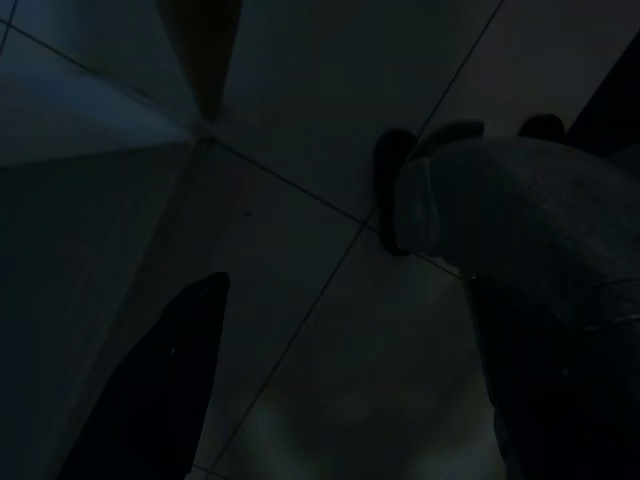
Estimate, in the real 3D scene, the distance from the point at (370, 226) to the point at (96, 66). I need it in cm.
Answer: 43.8 centimetres
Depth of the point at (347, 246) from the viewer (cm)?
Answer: 61.9 centimetres
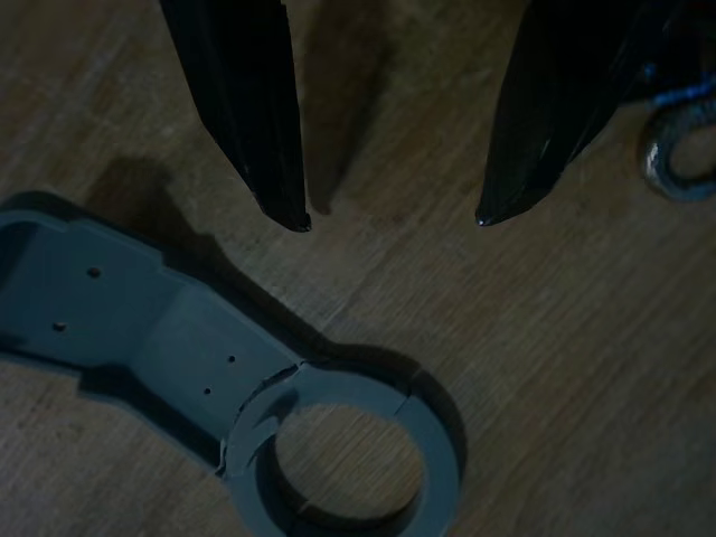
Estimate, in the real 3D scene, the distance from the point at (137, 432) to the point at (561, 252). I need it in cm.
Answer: 13.9 centimetres
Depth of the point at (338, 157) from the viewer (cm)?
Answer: 11.8 centimetres
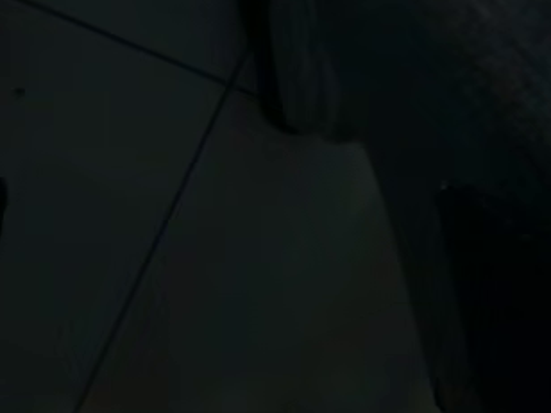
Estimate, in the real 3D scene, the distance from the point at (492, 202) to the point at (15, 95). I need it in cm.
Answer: 52.7 centimetres
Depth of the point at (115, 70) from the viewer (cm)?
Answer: 57.6 centimetres
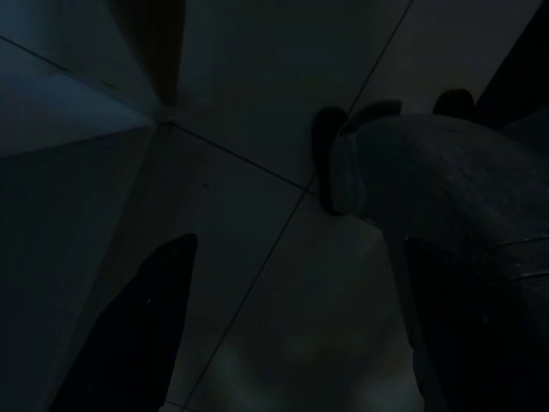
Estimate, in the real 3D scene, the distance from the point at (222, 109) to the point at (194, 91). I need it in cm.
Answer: 5.2 centimetres
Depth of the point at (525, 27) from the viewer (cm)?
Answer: 53.6 centimetres
